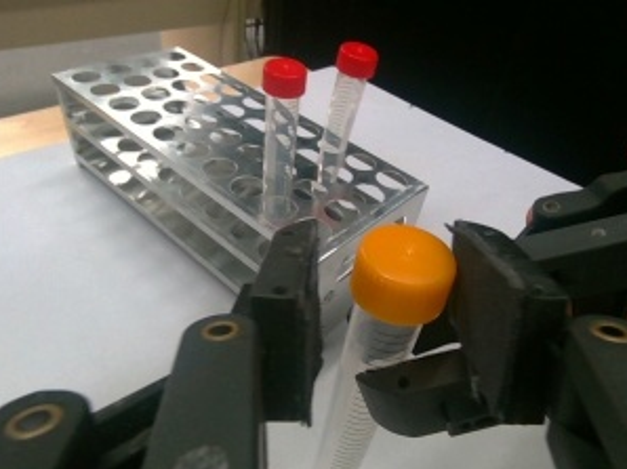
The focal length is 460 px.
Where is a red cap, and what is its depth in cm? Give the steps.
Location: (285, 80)
Opposite edges: (264, 77), (306, 77)
Apparent size = 306 − 264 = 42 px
Actual size ≈ 1.9 cm
Depth = focal length × actual size / apparent size = 460 × 1.9 / 42 = 20.8 cm
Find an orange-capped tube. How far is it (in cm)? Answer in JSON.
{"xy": [405, 263], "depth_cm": 9.4}
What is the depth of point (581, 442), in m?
0.067
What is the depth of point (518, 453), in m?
0.232
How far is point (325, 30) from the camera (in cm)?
137.5
